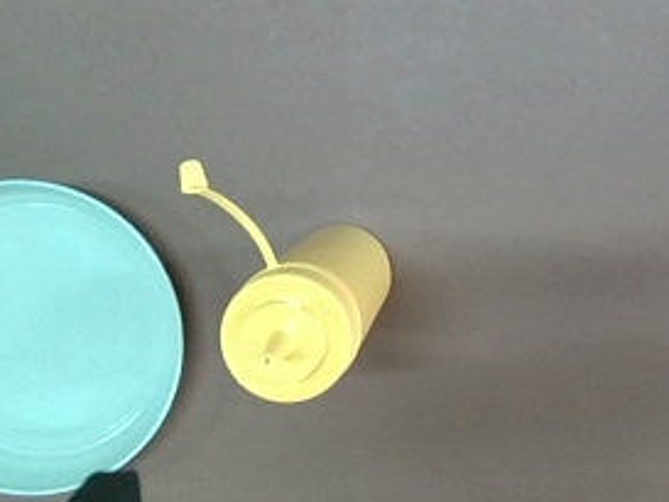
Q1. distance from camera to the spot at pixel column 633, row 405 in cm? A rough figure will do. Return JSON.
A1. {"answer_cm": 59}

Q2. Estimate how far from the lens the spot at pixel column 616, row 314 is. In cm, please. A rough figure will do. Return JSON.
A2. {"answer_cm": 58}

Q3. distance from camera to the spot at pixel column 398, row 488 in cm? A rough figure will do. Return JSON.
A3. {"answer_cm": 63}

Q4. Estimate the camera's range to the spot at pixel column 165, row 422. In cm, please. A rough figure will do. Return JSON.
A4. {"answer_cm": 65}

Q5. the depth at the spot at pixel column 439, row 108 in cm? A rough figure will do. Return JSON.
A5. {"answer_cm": 58}

